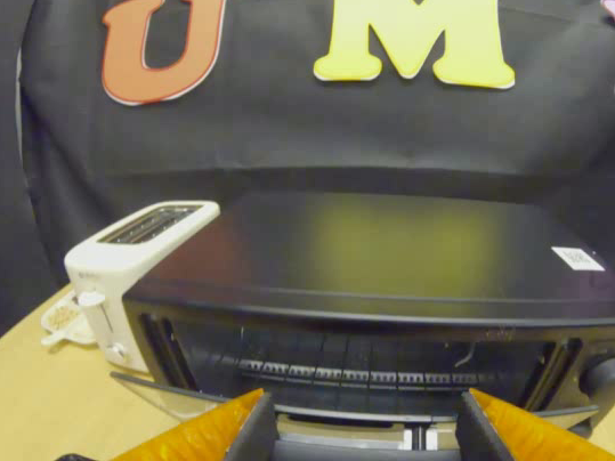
[request] What's the distance from my viewpoint to the point at 264,72 (inches)?
[reply] approx. 23.0 inches
[request] What's the distance from my viewpoint to the point at 391,371 (inches)?
[reply] approx. 11.4 inches
[request] Who is nearer to the camera, the point at 325,325 or the point at 442,13?
[reply] the point at 325,325
[request] Tell me if the point at 261,237 is nearer to the camera than 7 inches.
[reply] no
[request] How far is the point at 102,398 from where the picture was taken (inches)?
[reply] approx. 12.4 inches
